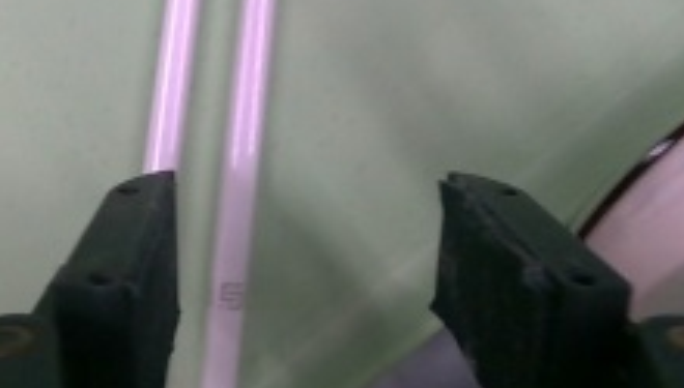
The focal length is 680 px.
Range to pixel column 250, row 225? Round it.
The depth is 0.13 m.
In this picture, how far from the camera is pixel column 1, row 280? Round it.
It's about 0.12 m away.
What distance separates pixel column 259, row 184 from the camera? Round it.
Roughly 0.13 m from the viewpoint.
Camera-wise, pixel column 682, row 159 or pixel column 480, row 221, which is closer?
The nearer one is pixel column 480, row 221.
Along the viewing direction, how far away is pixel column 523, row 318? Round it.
It's about 0.08 m away.
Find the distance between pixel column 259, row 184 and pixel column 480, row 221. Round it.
0.05 m or so.
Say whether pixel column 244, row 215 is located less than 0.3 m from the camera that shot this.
Yep
